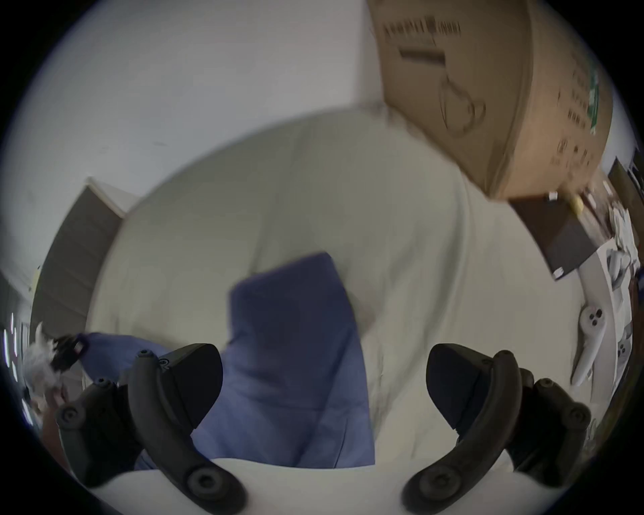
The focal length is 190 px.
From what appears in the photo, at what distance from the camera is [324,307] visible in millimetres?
199

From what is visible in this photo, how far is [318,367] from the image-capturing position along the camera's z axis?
16.9 cm

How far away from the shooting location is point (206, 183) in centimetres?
43.8

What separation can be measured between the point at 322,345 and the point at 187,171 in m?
0.777

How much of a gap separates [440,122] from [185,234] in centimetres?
60.1

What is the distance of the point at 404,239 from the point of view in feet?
0.728

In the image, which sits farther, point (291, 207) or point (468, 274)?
point (291, 207)

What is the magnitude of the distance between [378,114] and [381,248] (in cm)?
48.9

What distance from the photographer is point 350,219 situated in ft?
0.838

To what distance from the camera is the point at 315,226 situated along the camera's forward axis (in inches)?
10.30

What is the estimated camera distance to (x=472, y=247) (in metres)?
0.194

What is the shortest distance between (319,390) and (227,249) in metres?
0.238

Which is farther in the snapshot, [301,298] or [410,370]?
[301,298]

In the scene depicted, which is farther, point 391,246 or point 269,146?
point 269,146

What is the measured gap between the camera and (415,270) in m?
0.199

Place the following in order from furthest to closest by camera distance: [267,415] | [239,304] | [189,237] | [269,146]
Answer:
[269,146] → [189,237] → [239,304] → [267,415]

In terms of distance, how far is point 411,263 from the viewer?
0.204 meters

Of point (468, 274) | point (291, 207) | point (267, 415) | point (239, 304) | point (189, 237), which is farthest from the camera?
point (189, 237)

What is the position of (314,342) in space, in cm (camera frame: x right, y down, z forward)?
(-0.8, 8.6, 18.2)

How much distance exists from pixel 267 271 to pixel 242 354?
0.107 metres

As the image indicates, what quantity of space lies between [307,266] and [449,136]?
38.9 cm

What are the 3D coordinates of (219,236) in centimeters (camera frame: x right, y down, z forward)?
(-17.9, -3.7, 30.1)

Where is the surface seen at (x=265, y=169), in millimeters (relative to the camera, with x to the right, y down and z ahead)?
(-126, -197, 385)
